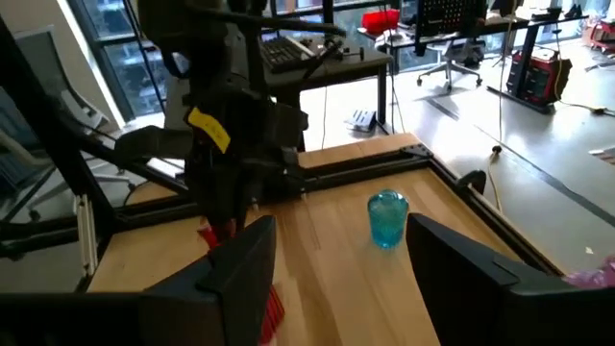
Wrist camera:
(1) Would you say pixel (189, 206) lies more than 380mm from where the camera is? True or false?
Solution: True.
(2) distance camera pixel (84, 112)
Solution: 2058mm, roughly.
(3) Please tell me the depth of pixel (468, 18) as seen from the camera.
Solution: About 2117mm from the camera.
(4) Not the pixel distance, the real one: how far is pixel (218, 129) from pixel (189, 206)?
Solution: Estimated: 487mm.
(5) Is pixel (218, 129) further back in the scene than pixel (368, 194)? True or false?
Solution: False.
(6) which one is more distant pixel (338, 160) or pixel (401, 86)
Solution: Pixel (401, 86) is the more distant one.
